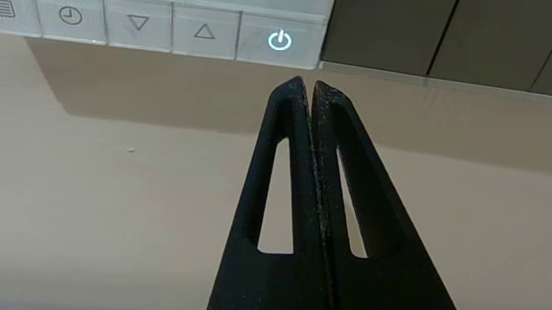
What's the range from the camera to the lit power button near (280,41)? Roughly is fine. Approximately 13 centimeters.
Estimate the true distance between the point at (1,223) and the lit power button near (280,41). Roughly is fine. Approximately 16 centimeters.
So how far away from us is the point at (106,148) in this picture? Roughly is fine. Approximately 19 centimeters.
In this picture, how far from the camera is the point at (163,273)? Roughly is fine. Approximately 25 centimeters.
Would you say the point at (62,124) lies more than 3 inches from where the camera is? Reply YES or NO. YES.
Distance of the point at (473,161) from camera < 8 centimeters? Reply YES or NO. NO.
